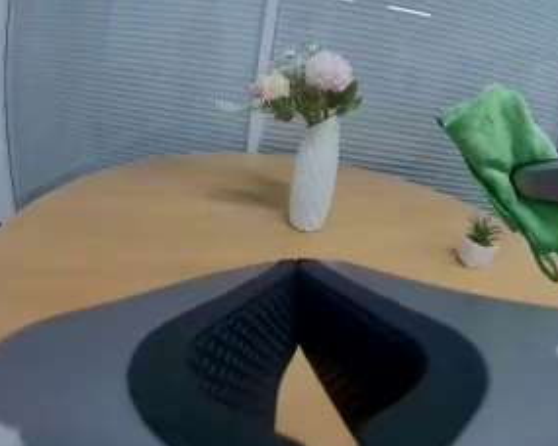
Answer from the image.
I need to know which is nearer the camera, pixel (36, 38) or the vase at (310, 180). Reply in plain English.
Of the two, pixel (36, 38) and the vase at (310, 180), the one nearest the camera is the vase at (310, 180).
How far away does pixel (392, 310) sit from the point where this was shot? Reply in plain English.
In this image, the depth of pixel (392, 310) is roughly 82 mm.
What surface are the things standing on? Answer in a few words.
A light brown table
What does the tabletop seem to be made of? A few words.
Wood or wood laminate
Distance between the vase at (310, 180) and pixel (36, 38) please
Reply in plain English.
A straight line from the vase at (310, 180) to pixel (36, 38) would be 1163 mm long.
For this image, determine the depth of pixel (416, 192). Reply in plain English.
Seen from the camera, pixel (416, 192) lies at a depth of 739 mm.
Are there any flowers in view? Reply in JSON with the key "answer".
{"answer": "yes"}
